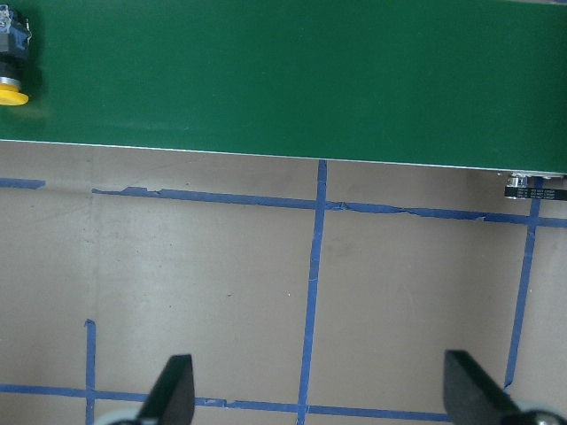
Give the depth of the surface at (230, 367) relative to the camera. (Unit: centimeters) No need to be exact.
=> Approx. 47 cm
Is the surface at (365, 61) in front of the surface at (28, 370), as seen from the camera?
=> Yes
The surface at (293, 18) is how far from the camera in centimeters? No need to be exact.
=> Approx. 36 cm
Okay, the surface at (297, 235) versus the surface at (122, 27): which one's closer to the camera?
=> The surface at (122, 27)
